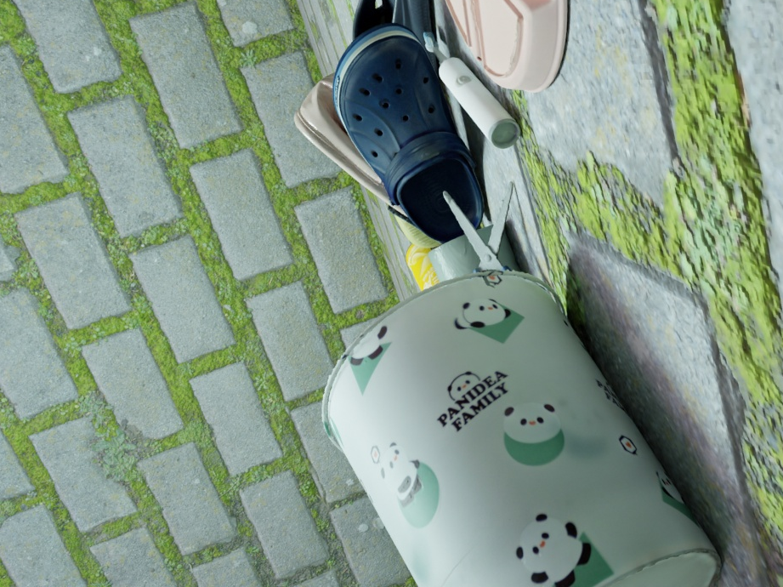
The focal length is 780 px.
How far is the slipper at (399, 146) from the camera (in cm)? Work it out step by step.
Edge pixels: (360, 35), (453, 239)
True span across the line of sight ≈ 22.4 cm
Span in pixels = sqrt((453 - 360)^2 + (239 - 35)^2) = 224 px
Distance from the camera = focal length * true span / span in pixels = 780 * 22.4 / 224 = 78.0 cm
